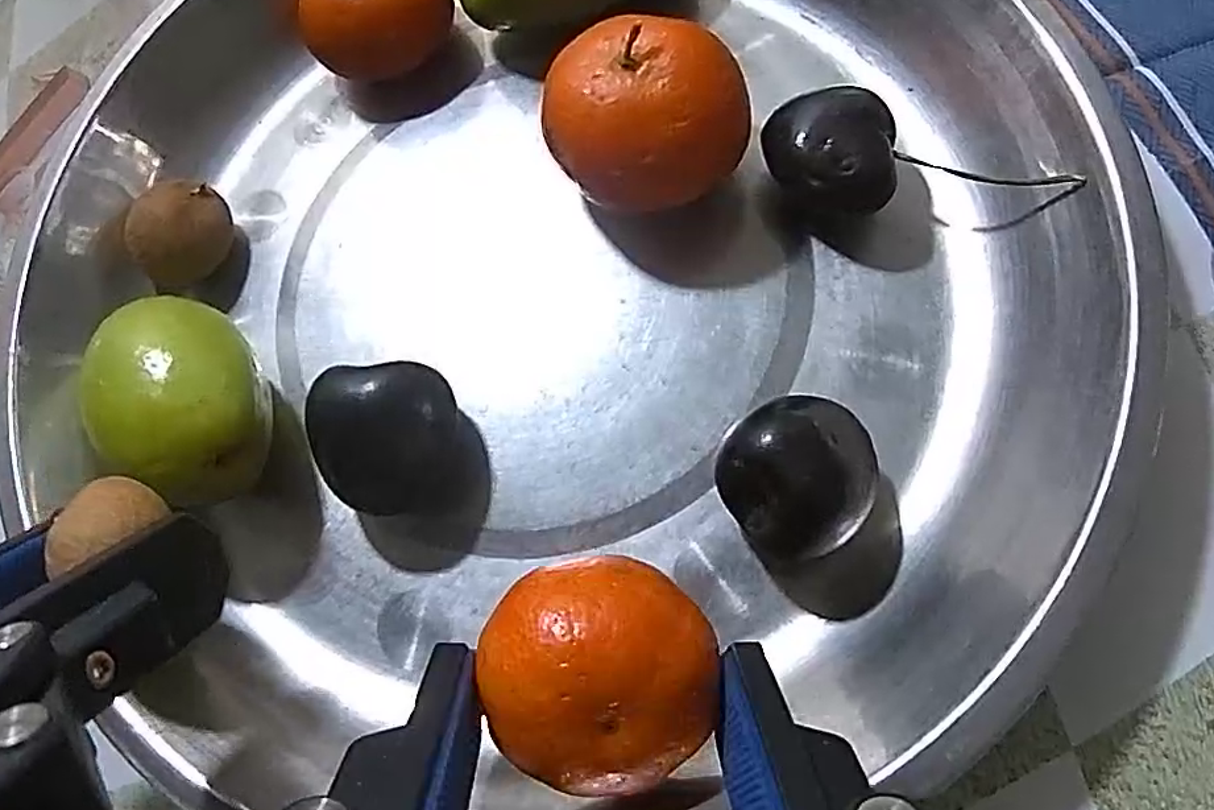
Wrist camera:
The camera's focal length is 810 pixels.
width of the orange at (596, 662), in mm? about 34 mm
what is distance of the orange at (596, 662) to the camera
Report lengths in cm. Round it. about 11 cm
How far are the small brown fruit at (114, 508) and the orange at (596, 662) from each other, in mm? about 81 mm
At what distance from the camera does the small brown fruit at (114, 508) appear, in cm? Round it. about 11 cm
